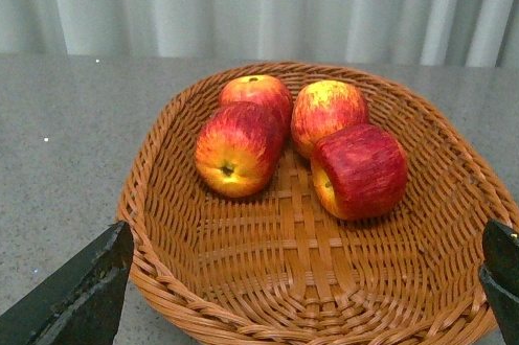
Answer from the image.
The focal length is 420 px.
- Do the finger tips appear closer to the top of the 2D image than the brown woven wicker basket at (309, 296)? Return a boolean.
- true
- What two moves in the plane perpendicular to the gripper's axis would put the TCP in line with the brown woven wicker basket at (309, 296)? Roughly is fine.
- right 19 millimetres / down 142 millimetres
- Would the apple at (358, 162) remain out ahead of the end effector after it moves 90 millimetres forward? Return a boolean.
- true
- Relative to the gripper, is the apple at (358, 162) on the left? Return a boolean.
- false
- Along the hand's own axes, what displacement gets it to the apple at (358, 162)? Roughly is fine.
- right 56 millimetres / down 86 millimetres / forward 160 millimetres
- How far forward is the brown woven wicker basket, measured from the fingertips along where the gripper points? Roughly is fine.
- 97 millimetres
